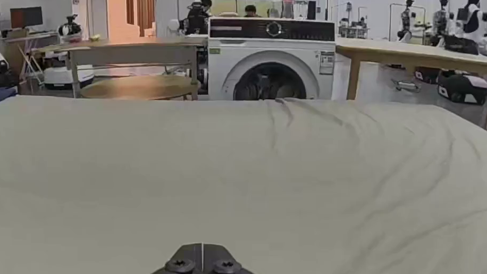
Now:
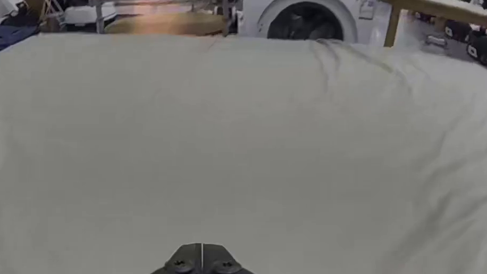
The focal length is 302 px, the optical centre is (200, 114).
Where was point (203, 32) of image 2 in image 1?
[174, 94]
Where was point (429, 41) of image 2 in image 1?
[399, 87]
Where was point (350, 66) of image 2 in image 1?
[302, 121]
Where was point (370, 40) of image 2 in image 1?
[331, 94]
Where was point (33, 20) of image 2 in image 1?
[13, 79]
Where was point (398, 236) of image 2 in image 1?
[327, 271]
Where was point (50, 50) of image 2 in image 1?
[30, 110]
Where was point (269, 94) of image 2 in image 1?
[221, 153]
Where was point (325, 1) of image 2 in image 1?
[287, 60]
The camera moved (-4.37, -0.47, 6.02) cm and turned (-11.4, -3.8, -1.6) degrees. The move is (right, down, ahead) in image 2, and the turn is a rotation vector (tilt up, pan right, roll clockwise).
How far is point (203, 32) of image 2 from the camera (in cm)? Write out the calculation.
Same point in image 1: (174, 94)
Lens distortion: small
Corrected for the turn = (174, 94) rotated by (11.4, 3.8, 1.6) degrees = (195, 32)
Parallax in x = 195 − 203 = -8 px, too small to triangulate
Depth by eye ≈ 157.7 cm
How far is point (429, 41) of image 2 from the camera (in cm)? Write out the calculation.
Same point in image 1: (399, 87)
Lens distortion: too large to triangulate
Depth by eye ≈ 341.2 cm
